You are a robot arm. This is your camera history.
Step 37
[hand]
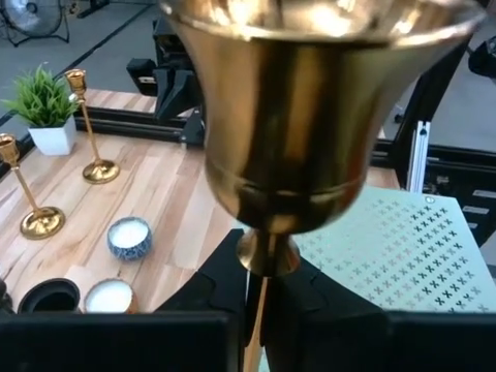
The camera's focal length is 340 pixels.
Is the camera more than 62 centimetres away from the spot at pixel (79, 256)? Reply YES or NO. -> NO
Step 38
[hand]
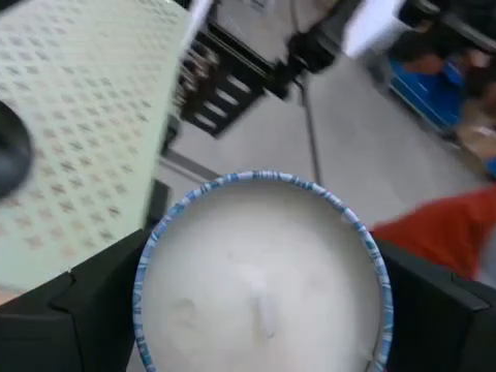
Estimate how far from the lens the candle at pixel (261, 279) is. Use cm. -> Estimated at 9.0 centimetres.
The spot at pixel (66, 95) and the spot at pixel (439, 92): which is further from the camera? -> The spot at pixel (439, 92) is the more distant one.
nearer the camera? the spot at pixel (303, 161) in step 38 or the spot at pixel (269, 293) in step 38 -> The spot at pixel (269, 293) in step 38, I think.
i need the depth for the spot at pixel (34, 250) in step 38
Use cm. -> Maybe 16.2 centimetres.
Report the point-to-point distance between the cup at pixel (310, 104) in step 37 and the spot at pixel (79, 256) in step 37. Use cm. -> Close to 53.0 centimetres.
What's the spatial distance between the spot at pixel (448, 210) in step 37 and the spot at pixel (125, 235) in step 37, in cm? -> Looks like 42.6 centimetres.
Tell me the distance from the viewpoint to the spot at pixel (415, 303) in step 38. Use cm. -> The depth is 7.6 centimetres.
